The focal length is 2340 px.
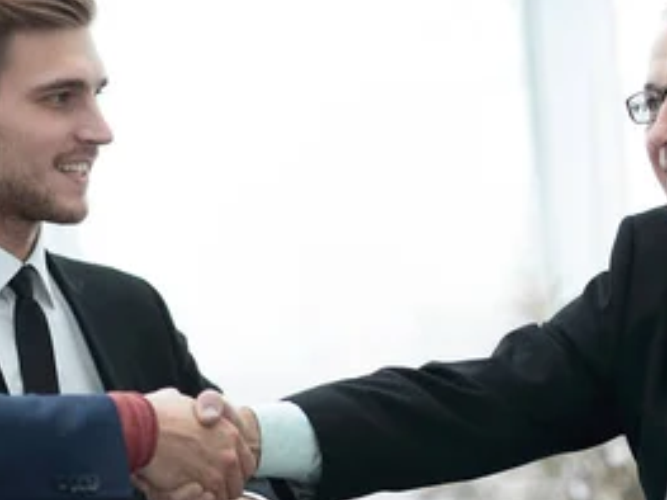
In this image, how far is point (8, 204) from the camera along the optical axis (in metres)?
3.44

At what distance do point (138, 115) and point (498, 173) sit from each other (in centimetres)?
173

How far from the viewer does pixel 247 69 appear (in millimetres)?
6634

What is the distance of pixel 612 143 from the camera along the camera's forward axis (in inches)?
312

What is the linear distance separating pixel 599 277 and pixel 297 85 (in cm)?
350

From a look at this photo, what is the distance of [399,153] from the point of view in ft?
23.6

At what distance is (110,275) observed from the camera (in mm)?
3521

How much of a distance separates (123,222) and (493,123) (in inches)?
75.7

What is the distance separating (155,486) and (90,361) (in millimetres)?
567

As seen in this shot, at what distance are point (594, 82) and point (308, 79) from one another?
55.4 inches

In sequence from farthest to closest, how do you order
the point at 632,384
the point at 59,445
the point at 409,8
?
the point at 409,8 > the point at 632,384 > the point at 59,445

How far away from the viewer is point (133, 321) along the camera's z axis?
136 inches

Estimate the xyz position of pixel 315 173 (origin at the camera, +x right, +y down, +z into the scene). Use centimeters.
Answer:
(-5, -22, 686)

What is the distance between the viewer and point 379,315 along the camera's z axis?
22.9 ft

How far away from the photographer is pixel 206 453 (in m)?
2.90

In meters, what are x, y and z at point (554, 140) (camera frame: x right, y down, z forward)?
(0.75, -0.37, 7.91)

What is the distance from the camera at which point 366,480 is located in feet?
10.7

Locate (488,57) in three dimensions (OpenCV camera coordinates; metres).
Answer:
(0.51, -0.64, 7.72)

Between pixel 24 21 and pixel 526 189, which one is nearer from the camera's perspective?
pixel 24 21

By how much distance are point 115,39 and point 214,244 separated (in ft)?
2.08

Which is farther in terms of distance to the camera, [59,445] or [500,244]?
[500,244]

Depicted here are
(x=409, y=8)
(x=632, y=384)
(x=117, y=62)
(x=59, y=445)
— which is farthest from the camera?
(x=409, y=8)
